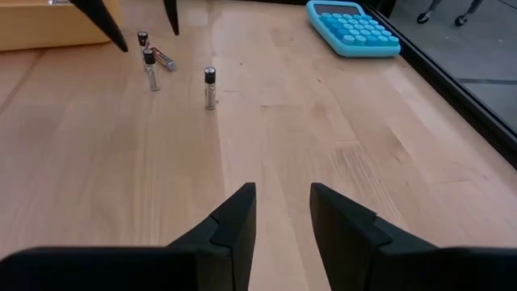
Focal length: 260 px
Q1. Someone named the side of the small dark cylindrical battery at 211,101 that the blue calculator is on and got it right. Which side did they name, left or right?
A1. right

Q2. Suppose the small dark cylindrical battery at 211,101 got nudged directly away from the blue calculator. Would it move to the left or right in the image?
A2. left

